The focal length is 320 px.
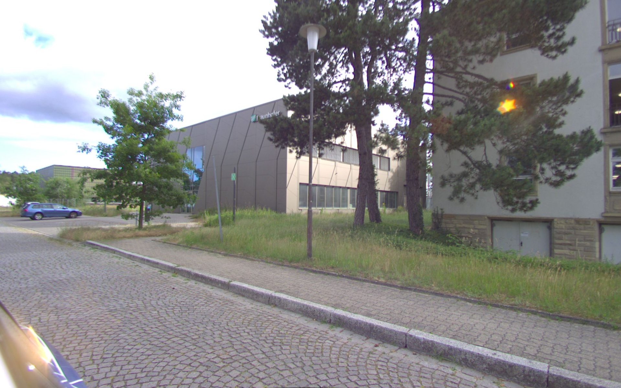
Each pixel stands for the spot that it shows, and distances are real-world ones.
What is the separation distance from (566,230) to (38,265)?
63.2 ft

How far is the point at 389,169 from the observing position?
39.9m

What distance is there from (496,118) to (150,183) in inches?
529

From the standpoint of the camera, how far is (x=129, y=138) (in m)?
14.4

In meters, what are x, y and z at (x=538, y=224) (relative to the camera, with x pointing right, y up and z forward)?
(11.11, -1.46, 15.41)

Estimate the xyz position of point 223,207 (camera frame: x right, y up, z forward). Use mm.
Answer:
(-7576, -1260, 29572)

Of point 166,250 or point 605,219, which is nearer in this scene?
point 166,250

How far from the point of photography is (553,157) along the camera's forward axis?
10065 mm

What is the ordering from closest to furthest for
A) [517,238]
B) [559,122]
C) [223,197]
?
[559,122], [517,238], [223,197]

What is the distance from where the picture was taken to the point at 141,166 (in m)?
13.9

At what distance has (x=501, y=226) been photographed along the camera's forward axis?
1644 centimetres

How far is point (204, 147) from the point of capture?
34858 mm

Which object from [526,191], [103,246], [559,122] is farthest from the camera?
[559,122]

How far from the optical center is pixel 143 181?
44.9ft

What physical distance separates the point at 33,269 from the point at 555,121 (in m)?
16.9

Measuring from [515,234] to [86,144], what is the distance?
67.1 ft

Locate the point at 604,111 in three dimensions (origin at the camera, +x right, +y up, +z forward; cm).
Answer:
(1270, 335, 1371)

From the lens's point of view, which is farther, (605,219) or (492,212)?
(492,212)

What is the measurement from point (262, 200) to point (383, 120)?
20.0m

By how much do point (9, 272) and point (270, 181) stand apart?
21246mm

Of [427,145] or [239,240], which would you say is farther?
[239,240]

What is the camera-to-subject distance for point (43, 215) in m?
28.9

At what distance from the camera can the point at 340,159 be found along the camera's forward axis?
32.3 m
